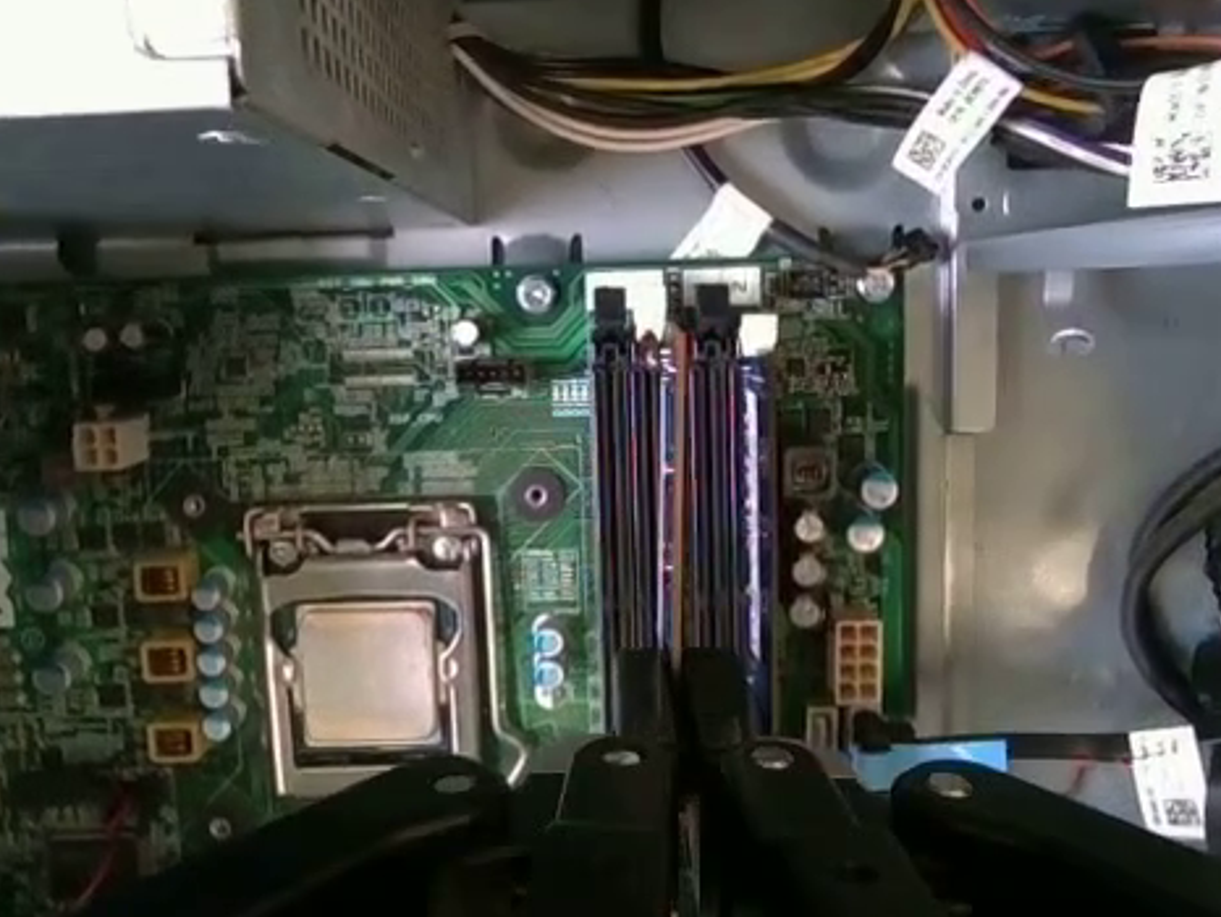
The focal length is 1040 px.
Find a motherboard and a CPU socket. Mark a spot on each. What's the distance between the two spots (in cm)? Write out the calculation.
Motherboard: at (137, 564), depth ~ 21.9 cm
CPU socket: at (375, 590), depth ~ 22.3 cm
Difference across the image ~ 5.0 cm
Depth difference = 22.3 - 21.9 = 0.4 cm
Straight-line distance = sqrt(difference across the image**2 + depth difference**2) = sqrt(5.0**2 + 0.4**2) = 5.0 cm
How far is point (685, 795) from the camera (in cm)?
13.3
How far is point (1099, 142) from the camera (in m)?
0.20
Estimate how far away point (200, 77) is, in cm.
7.7
